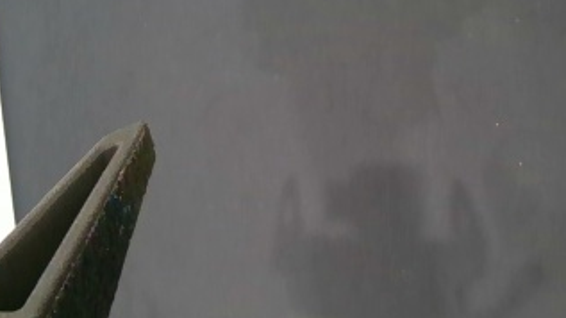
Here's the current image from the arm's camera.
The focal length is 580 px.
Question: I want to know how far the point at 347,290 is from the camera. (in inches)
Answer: 14.4 inches

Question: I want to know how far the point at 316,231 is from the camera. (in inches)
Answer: 14.5 inches

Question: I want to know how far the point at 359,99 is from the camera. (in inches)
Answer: 14.3 inches

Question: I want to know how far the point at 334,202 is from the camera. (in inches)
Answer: 14.5 inches

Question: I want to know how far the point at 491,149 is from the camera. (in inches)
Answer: 13.8 inches

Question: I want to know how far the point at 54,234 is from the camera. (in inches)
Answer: 3.8 inches

